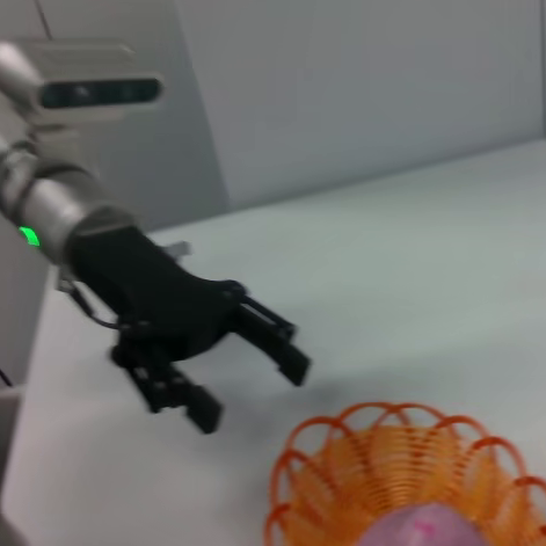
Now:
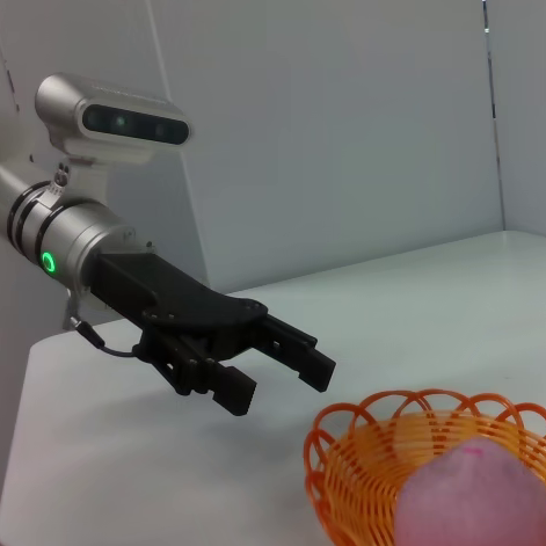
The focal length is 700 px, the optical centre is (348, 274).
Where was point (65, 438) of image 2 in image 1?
[73, 393]
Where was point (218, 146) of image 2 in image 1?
[233, 53]
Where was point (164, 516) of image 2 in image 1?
[151, 505]
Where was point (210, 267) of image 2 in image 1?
[228, 177]
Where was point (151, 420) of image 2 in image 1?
hidden
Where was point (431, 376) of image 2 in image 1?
[431, 347]
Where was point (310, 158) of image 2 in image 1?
[332, 63]
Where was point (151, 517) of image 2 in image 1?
[139, 505]
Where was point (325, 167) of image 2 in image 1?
[349, 73]
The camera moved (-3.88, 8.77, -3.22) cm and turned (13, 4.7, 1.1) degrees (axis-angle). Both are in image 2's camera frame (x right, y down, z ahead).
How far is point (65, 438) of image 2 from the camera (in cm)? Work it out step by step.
In image 1: (73, 393)
Lens distortion: small
With the camera's turn undone = (73, 393) rotated by (-13, -4.7, -1.1) degrees = (-14, 581)
Shift in y = 581 - 438 = 143 px
Pixels from centre = 581 - 274 = 307 px
Depth = (focal length * move down - pixels from centre * move ahead) / shift = (700 * 8.77 - 307 * (-3.22)) / 143 = (6139 - (-988.54)) / 143 = 7127.54 / 143 = 49.8 cm
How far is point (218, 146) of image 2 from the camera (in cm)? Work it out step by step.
In image 1: (233, 53)
Lens distortion: small
With the camera's turn undone = (233, 53) rotated by (-13, -4.7, -1.1) degrees = (177, 219)
Shift in y = 219 - 146 = 73 px
Pixels from centre = 219 - 274 = -55 px
Depth = (focal length * move down - pixels from centre * move ahead) / shift = (700 * 8.77 - (-55) * (-3.22)) / 73 = (6139 - 177.1) / 73 = 5961.9 / 73 = 81.7 cm
